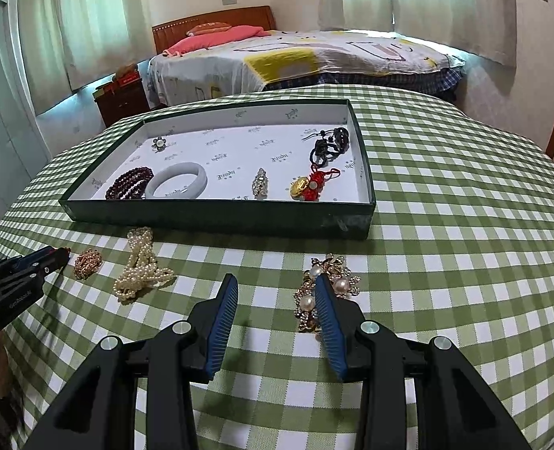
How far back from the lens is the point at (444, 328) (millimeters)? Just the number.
116
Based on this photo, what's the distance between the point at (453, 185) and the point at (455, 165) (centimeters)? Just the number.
4.7
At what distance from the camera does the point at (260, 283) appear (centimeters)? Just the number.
15.9
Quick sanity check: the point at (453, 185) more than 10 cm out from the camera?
Yes
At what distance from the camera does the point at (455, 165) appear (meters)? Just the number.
0.229
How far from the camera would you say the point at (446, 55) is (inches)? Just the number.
37.5
